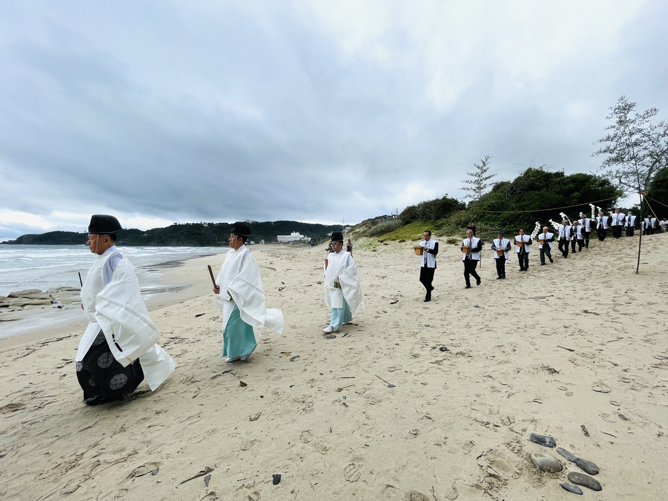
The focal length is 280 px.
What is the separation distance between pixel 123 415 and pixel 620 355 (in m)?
6.57

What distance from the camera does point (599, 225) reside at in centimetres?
1727

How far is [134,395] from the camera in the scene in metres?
3.64

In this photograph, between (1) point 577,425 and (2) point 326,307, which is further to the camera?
(2) point 326,307

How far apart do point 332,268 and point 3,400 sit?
16.9 ft

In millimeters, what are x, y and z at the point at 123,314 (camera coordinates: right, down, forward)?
(-2321, 710, 3111)

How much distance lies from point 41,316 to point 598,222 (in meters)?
26.9

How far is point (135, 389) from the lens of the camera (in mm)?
3457

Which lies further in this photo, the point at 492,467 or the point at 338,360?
the point at 338,360

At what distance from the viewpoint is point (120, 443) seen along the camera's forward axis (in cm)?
276

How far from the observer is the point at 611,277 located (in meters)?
9.15

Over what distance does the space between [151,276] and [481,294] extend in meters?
18.9

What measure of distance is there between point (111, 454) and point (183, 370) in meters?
1.76

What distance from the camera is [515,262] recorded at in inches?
626

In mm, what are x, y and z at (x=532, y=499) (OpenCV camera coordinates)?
(1397, 1749, 1986)

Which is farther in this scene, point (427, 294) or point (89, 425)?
point (427, 294)

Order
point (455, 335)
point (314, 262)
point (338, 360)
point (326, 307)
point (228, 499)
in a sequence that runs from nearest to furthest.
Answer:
point (228, 499)
point (338, 360)
point (455, 335)
point (326, 307)
point (314, 262)

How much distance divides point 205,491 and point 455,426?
225 cm

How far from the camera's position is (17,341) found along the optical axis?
6.54 metres

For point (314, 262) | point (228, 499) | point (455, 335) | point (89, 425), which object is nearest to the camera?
point (228, 499)

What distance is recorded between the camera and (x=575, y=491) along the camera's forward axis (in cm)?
202

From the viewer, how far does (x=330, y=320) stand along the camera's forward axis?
22.4ft

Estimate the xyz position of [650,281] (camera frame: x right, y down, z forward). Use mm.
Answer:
(9130, 897, 8156)
